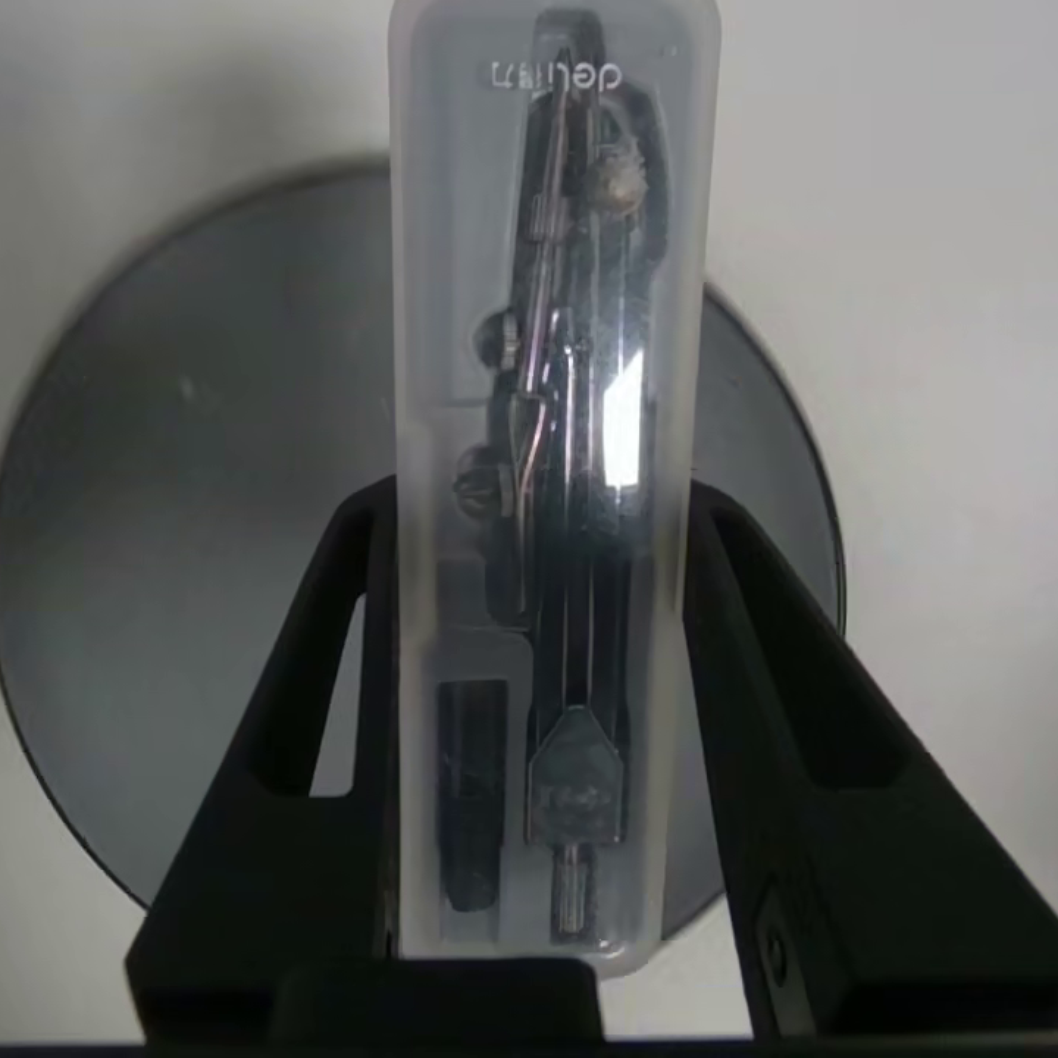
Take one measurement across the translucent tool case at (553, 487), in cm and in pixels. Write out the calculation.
True size ≈ 3.5 cm
Endpoints: (398, 487), (686, 487)
Size in pixels = 686 - 398 = 288 px
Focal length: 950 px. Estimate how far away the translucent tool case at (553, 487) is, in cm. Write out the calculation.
Distance from the camera = focal length * true size / size in pixels = 950 * 3.5 / 288 = 11.5 cm
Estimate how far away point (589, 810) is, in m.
0.121
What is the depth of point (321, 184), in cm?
23.2
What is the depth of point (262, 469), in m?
0.260
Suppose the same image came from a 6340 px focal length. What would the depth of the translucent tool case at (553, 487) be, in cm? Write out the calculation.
Distance from the camera = focal length * true size / size in pixels = 6340 * 3.5 / 288 = 77.0 cm
